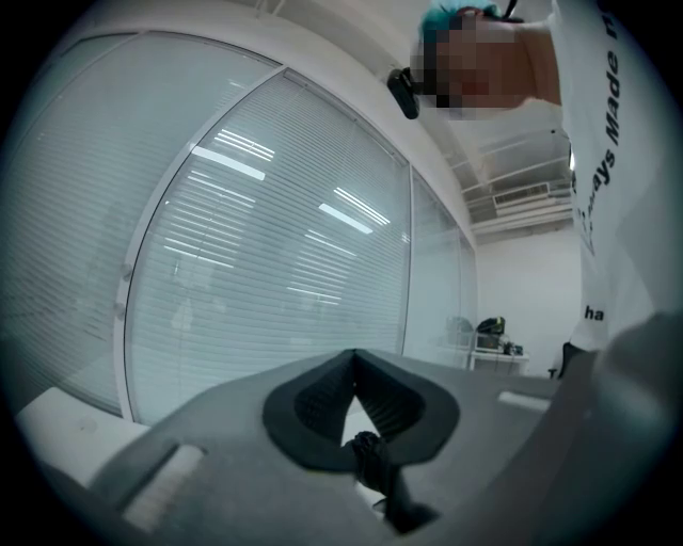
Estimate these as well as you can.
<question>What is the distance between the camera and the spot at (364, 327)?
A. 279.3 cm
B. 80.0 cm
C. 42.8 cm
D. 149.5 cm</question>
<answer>B</answer>
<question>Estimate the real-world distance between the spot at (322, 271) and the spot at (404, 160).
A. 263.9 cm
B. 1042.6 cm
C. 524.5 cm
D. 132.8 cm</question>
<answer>D</answer>
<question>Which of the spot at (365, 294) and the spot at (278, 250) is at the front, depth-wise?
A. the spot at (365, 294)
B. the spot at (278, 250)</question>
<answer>B</answer>
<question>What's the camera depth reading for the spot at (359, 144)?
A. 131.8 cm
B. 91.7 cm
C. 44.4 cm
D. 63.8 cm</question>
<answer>B</answer>
